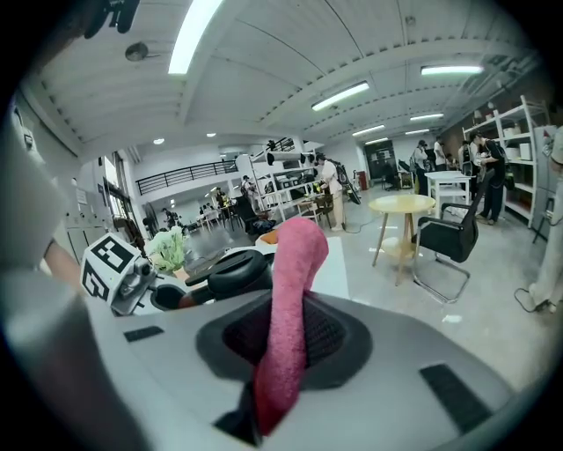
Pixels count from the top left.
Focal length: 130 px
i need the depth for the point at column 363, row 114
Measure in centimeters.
That's 325.9 centimeters.
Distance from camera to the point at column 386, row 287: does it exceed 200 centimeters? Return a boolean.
False
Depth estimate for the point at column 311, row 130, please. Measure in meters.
Looks like 4.113 meters.
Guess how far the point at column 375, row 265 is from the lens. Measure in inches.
Roughly 53.7 inches from the viewpoint.
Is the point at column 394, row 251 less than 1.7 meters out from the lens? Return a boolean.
True
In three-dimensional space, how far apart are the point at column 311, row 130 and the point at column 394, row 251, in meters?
4.699 meters
